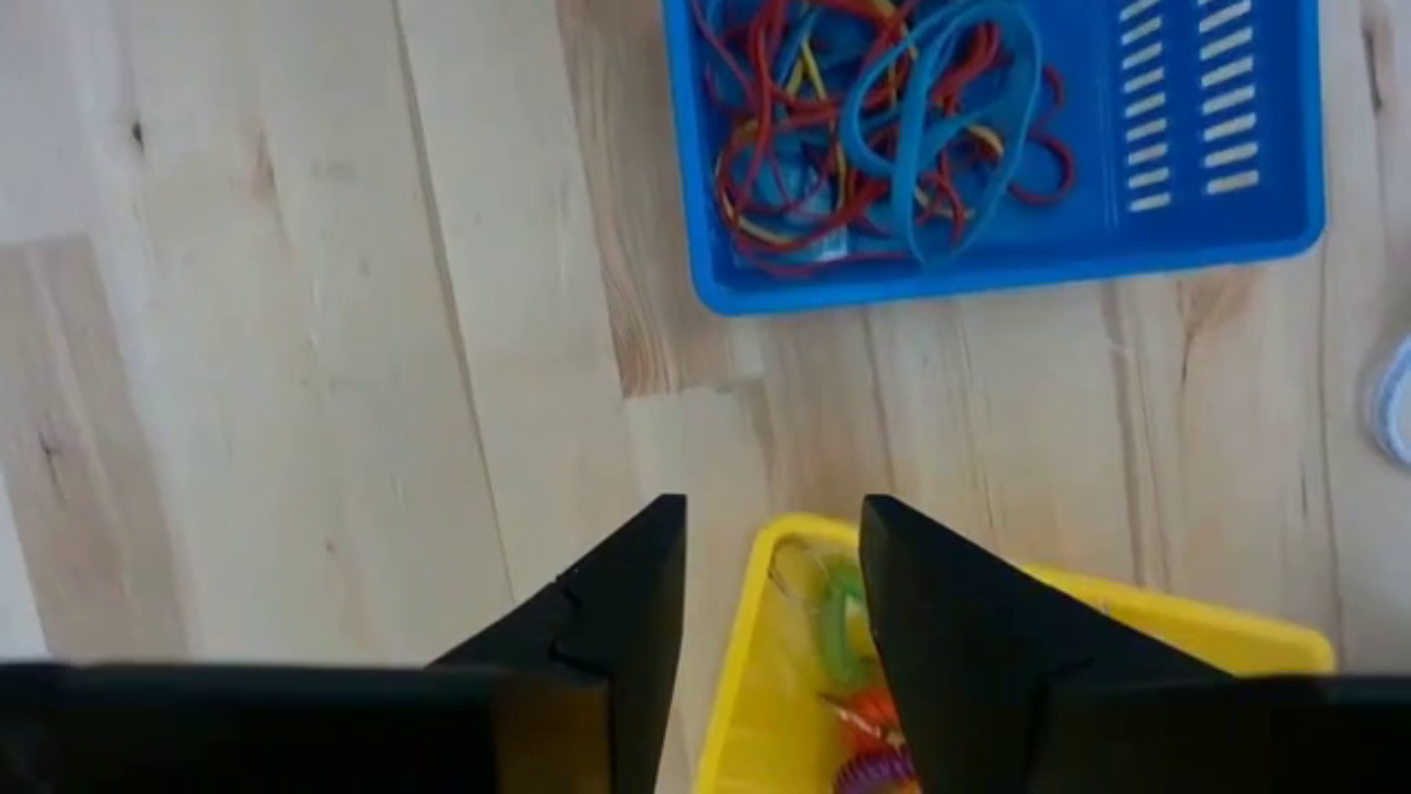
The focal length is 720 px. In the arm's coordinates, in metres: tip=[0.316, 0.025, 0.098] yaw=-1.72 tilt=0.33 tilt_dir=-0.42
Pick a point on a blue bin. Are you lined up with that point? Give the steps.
Blue bin: at (1198, 195)
Where the gripper would land: (710, 445)
Error right in the image ≈ 0.133 m
Error up in the image ≈ 0.072 m
Image right, in the arm's axes = (cos(yaw), sin(yaw)) = (cos(-1.72), sin(-1.72)) = (-0.149, -0.989)
Image up, in the arm's axes = (-sin(yaw), cos(yaw)) = (0.989, -0.149)
Move = error right × image right + error up × image up = 0.133 × (-0.149, -0.989) + 0.072 × (0.989, -0.149) = (0.051, -0.142) m
New position = tip + move = (0.316, 0.025) + (0.051, -0.142) = (0.367, -0.117) m
Distance to move = √(0.051² + (-0.142)²) = 0.151 m
Lined up (within 0.02 m)? 0.151 ≥ 0.02, so no
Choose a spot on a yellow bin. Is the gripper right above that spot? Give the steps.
Yellow bin: at (772, 753)
Where the gripper would land: (710, 445)
Error right in the image ≈ 0.020 m
Error up in the image ≈ -0.098 m
Image right, in the arm's axes = (cos(yaw), sin(yaw)) = (cos(-1.72), sin(-1.72)) = (-0.149, -0.989)
Image up, in the arm's axes = (-sin(yaw), cos(yaw)) = (0.989, -0.149)
Move = error right × image right + error up × image up = 0.020 × (-0.149, -0.989) + (-0.098) × (0.989, -0.149) = (-0.100, -0.005) m
New position = tip + move = (0.316, 0.025) + (-0.100, -0.005) = (0.216, 0.020) m
Distance to move = √((-0.100)² + (-0.005)²) = 0.100 m
Lined up (within 0.02 m)? 0.100 ≥ 0.02, so no
